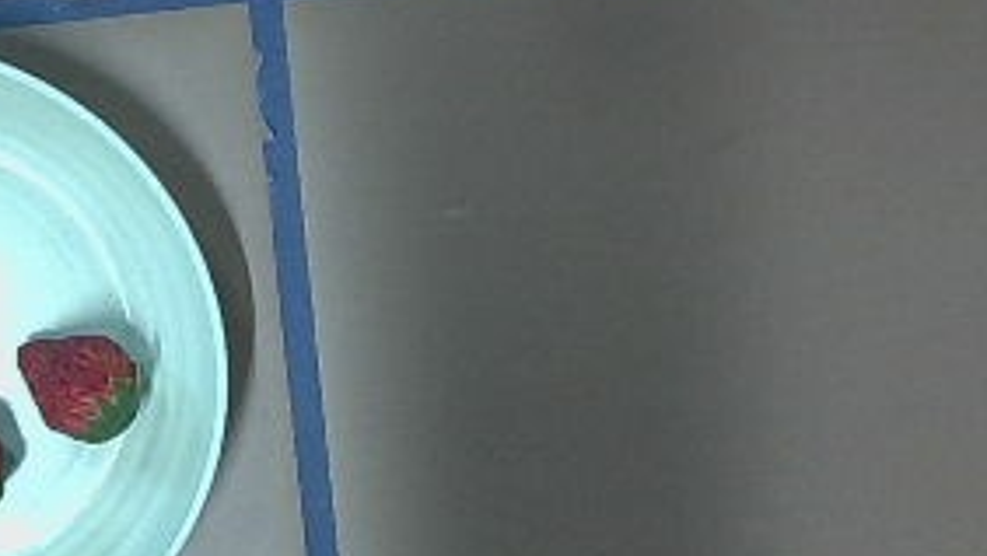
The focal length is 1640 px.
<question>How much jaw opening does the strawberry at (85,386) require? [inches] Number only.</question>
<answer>1.3</answer>
